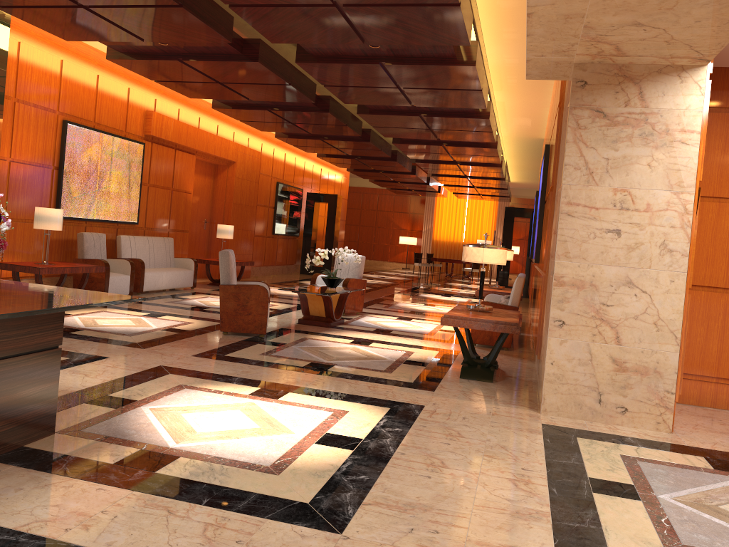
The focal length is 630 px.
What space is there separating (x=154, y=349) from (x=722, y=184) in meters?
5.45

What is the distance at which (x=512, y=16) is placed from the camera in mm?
7916

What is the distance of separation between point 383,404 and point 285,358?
5.48ft

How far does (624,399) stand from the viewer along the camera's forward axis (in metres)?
4.76

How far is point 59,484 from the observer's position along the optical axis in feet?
9.41

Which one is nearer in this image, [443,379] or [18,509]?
[18,509]

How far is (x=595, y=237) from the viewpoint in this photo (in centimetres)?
483

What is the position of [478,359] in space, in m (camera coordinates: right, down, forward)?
(1.18, 1.15, 6.52)

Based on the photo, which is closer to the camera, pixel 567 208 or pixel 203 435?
pixel 203 435

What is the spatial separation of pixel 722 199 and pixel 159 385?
5046 mm

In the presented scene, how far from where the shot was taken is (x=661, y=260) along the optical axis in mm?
4710

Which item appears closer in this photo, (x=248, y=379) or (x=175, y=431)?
(x=175, y=431)

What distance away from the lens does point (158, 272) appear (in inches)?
421

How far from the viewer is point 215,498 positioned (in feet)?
9.39

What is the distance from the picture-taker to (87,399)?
167 inches

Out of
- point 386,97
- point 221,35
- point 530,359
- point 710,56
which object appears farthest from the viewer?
point 386,97

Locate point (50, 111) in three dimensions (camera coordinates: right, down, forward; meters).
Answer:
(-4.50, -1.96, 9.04)

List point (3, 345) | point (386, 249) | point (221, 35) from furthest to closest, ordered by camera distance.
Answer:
point (386, 249), point (221, 35), point (3, 345)

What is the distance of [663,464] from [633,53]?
9.21 feet

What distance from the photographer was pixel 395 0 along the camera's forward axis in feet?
17.6

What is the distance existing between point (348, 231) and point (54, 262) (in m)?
22.5

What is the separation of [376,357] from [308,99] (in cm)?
464

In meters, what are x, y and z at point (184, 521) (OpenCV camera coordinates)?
(-0.75, 1.13, 2.63)
